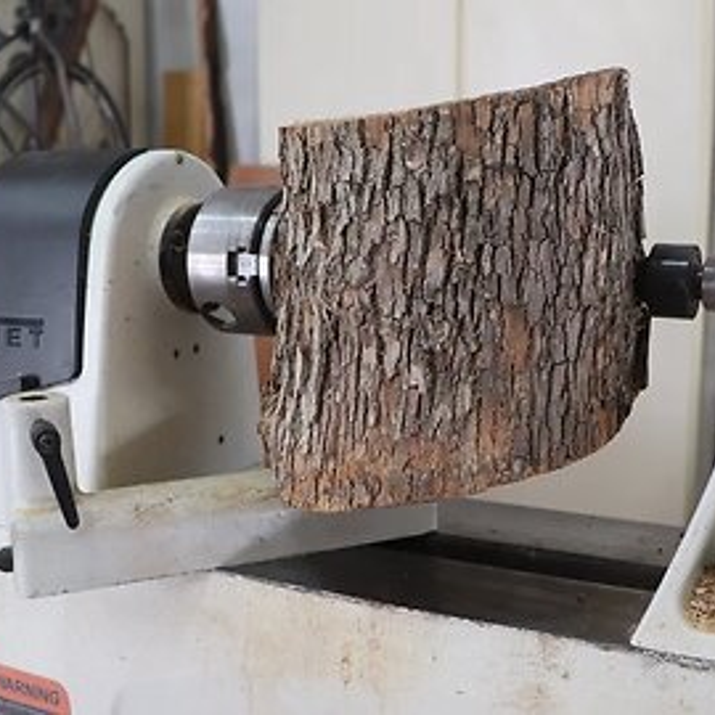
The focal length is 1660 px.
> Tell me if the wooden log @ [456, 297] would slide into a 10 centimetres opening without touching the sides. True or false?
False.
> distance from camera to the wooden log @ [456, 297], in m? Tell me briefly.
The depth of the wooden log @ [456, 297] is 0.925 metres.
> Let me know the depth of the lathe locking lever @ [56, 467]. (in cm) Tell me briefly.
Measured from the camera, the lathe locking lever @ [56, 467] is 95.0 centimetres away.
